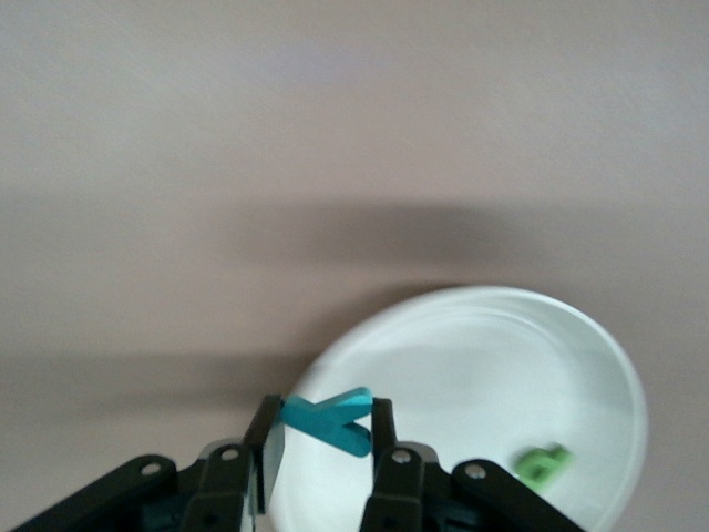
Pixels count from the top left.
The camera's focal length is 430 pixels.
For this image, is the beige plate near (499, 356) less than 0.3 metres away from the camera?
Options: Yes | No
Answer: Yes
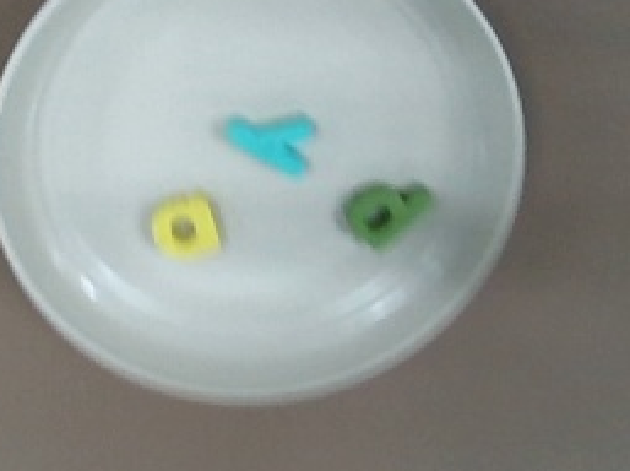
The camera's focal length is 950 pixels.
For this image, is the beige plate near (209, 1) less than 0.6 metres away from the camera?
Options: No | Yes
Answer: Yes
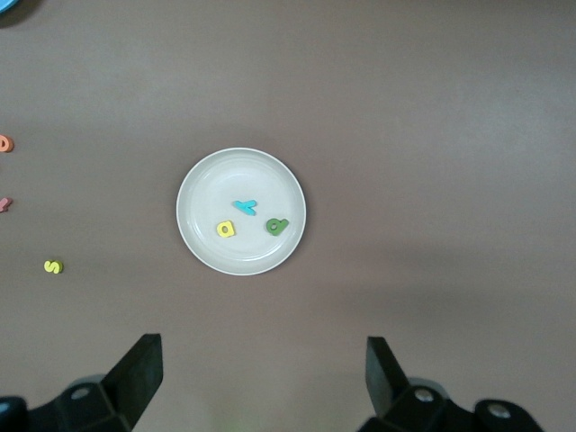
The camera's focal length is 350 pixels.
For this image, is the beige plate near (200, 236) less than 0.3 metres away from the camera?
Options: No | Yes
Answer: No
